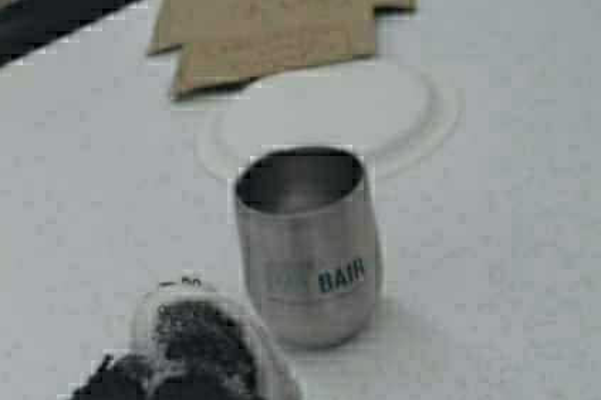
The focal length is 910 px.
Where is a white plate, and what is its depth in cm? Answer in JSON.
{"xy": [380, 109], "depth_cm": 72.7}
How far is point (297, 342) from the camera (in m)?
0.53
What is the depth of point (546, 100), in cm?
69.3
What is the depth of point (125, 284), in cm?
63.8
